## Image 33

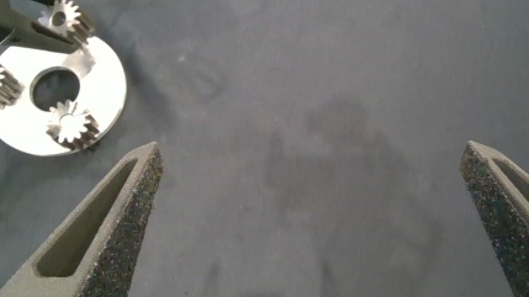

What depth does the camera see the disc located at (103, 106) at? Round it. 40 centimetres
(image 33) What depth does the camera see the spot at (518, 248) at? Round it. 9 centimetres
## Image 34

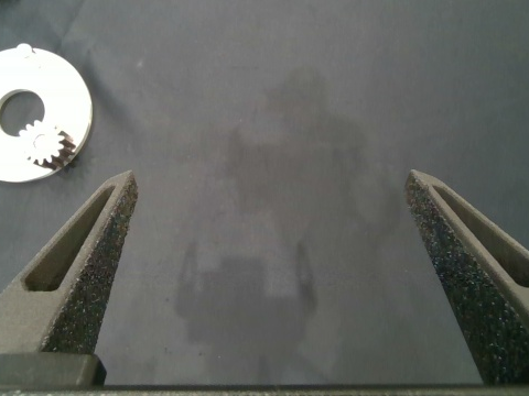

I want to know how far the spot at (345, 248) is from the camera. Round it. 35 centimetres
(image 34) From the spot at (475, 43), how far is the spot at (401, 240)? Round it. 22 centimetres
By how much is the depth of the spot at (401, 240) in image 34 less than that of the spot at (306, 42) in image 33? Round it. 8 centimetres
